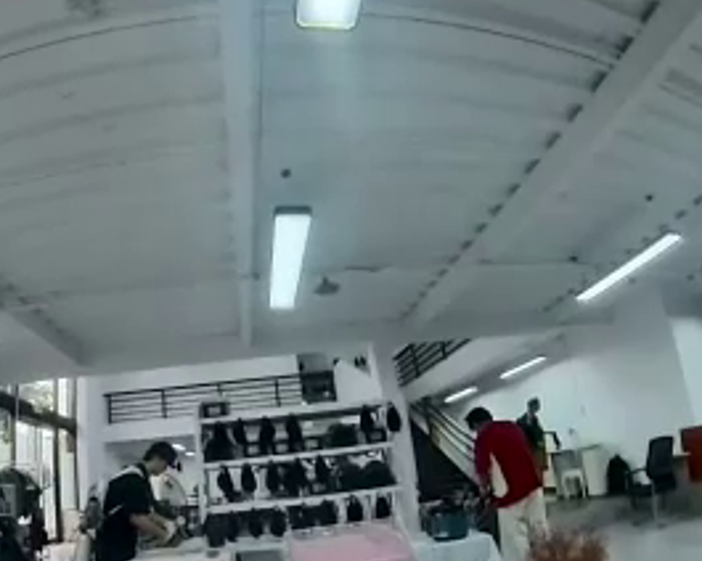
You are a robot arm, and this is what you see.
how far is the point at (441,51) from the point at (618,207) in real life
[m] Number only.
2.40
Please tell me the depth of the point at (441,51) as seen from the camera. [m] Number only.
1.93
Estimate how far from the lens the point at (361,99) is. [m] Number only.
2.10
